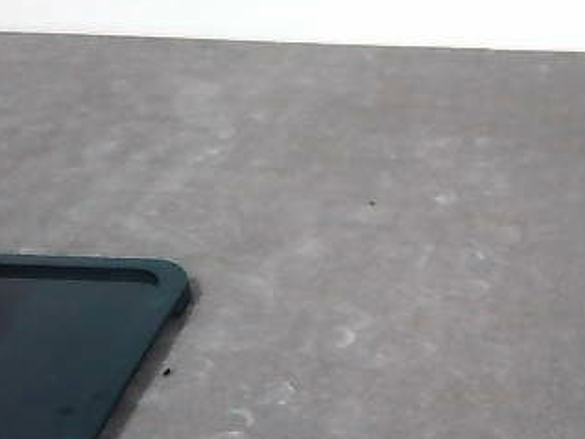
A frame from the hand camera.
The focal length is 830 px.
hey which is further back, the spot at (438, 262) or the spot at (475, 401) The spot at (438, 262)
What's the depth to the spot at (224, 246)? 16.8 in
Not the pixel distance, the real one: how far is the spot at (473, 179) from the spot at (430, 26)? 9.9 in
what's the gap in depth from the spot at (185, 200) to the spot at (430, 26) 8.3 in
What's the z-distance of the spot at (473, 179) from the camera? 18.6 in
